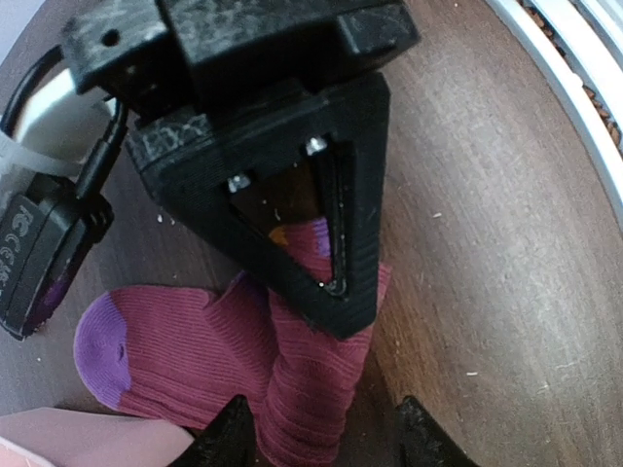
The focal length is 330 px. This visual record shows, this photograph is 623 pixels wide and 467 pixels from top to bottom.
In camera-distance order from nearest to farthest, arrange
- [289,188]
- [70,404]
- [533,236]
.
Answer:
[533,236]
[289,188]
[70,404]

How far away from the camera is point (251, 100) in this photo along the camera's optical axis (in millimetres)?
69

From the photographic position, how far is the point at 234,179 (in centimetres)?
7.7

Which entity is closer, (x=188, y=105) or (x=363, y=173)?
(x=188, y=105)

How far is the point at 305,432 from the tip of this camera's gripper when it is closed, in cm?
2.4

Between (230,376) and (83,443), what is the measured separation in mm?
94

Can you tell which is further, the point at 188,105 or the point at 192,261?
the point at 192,261

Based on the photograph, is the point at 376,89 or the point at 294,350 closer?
the point at 376,89

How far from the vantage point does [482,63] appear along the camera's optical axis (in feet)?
0.384

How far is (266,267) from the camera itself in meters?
0.089

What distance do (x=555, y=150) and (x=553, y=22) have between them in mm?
70

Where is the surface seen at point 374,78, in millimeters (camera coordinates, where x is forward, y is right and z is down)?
(74, 14, -41)

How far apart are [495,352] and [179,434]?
6.31 inches

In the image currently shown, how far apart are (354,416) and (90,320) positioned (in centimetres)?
15.8

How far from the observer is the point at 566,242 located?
0.105 m

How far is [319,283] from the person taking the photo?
0.100m

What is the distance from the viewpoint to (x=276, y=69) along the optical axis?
6.1 centimetres

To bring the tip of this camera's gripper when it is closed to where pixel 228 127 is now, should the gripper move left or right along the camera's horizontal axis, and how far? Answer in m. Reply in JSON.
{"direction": "left", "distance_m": 0.021}

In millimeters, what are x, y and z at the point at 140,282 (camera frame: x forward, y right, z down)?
(167, -102, 22)

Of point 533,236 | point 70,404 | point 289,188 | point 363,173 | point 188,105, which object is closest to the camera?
point 188,105

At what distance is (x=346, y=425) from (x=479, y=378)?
0.060m

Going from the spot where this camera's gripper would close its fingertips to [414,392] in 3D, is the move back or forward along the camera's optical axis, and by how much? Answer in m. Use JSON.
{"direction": "forward", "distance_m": 0.028}

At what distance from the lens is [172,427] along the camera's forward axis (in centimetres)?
14.8

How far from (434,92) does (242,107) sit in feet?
0.301

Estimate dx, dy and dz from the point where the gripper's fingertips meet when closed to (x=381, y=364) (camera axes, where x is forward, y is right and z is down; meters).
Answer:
(0.033, 0.024, -0.004)

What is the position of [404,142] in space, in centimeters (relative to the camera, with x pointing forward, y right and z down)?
(12.7, 3.5, -4.1)

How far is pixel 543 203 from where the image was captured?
10.8 centimetres
